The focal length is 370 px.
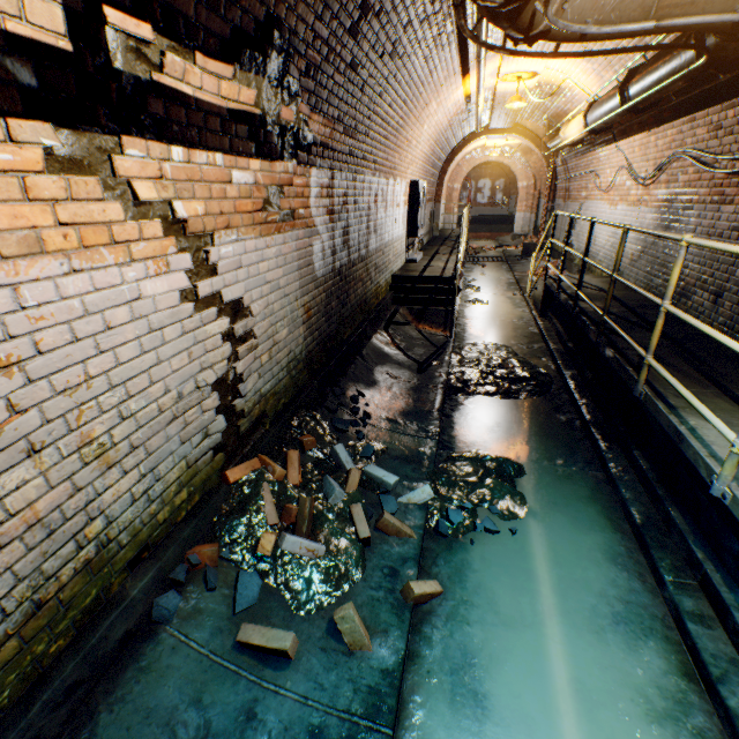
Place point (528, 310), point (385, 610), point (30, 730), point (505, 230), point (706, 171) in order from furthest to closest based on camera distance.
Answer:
point (505, 230), point (528, 310), point (706, 171), point (385, 610), point (30, 730)

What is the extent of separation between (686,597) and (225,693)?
2.86 metres

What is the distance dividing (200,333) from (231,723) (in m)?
2.08

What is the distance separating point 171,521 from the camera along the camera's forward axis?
7.47ft

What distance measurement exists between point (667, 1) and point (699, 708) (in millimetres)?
4313

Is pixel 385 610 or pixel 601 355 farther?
pixel 601 355

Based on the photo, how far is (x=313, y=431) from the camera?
3.57 metres

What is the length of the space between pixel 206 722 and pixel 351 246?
4.87 m

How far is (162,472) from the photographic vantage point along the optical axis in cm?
217

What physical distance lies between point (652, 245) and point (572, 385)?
3176 millimetres

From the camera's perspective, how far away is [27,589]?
1513mm

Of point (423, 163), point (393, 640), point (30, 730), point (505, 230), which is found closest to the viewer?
point (30, 730)

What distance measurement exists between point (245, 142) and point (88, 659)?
3047mm

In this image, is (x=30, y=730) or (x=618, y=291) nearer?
(x=30, y=730)

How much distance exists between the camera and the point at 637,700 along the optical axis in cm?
204

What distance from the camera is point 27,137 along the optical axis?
1309 mm

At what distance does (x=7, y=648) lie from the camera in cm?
146

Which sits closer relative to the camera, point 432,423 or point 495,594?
point 495,594

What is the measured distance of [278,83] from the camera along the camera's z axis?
8.70ft

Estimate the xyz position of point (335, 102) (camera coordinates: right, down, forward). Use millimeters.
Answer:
(-343, -2693, 3723)

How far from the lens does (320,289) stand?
424 centimetres

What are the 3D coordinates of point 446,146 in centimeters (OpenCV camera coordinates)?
(255, -741, 1226)

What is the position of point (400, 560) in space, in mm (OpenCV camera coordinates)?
(224, 1399, 2705)
